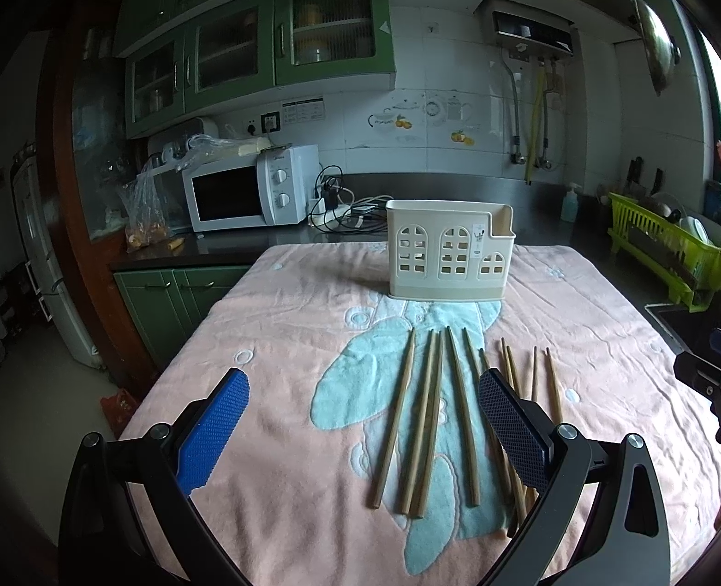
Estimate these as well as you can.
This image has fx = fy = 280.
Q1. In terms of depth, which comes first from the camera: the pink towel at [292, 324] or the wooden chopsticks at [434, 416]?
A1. The wooden chopsticks sits closer.

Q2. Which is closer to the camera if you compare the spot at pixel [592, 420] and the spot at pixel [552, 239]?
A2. Closer: the spot at pixel [592, 420]

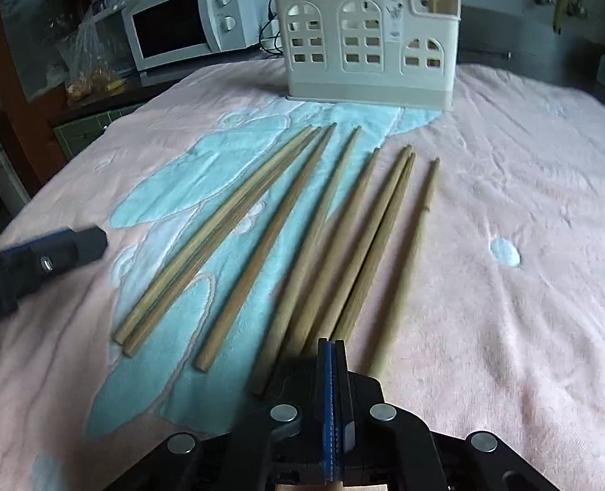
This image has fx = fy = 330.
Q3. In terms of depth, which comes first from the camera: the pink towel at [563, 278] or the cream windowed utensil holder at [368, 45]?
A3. The pink towel sits closer.

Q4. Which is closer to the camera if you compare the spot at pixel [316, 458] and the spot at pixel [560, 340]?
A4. Closer: the spot at pixel [316, 458]

